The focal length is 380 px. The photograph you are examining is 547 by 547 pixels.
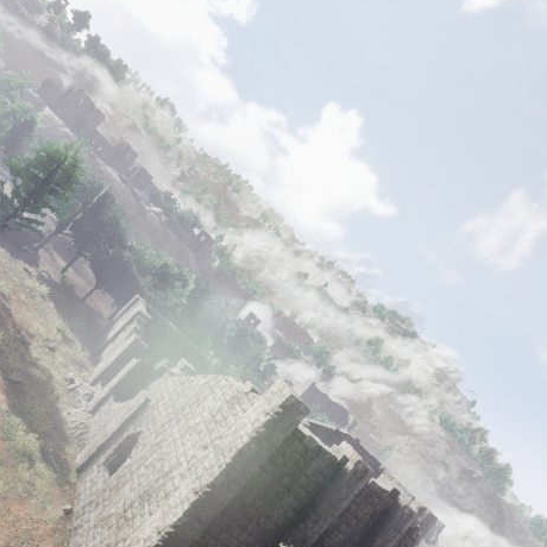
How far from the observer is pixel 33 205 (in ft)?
97.6

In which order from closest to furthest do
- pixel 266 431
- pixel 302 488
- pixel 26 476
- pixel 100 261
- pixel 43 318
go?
pixel 266 431 < pixel 302 488 < pixel 26 476 < pixel 43 318 < pixel 100 261

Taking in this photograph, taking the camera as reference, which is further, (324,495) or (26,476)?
(26,476)

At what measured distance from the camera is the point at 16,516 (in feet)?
51.6

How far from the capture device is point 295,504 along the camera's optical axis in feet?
53.5

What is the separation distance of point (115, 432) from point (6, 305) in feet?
46.3

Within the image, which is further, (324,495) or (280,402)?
(324,495)

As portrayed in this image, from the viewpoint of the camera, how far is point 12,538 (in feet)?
48.7

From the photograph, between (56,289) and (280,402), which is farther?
(56,289)

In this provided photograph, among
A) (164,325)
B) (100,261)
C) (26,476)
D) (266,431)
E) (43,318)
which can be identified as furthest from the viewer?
(100,261)

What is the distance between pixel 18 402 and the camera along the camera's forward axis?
2126 cm

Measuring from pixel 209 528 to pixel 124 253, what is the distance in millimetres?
37640

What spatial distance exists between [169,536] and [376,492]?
9.60 metres

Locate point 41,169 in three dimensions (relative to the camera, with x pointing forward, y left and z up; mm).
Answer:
(28935, 18474, 8201)

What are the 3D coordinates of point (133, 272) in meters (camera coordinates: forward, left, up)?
(47.10, 17.89, 0.02)

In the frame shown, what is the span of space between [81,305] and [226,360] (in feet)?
108

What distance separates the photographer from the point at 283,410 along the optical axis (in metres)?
14.6

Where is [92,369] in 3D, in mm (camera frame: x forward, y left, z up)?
(33288, 16578, -8739)

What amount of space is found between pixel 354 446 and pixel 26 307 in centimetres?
2878

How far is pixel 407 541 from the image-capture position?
19.7 meters

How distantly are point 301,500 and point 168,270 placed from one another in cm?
4029

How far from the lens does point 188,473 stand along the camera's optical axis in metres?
15.6

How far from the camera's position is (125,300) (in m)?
46.6
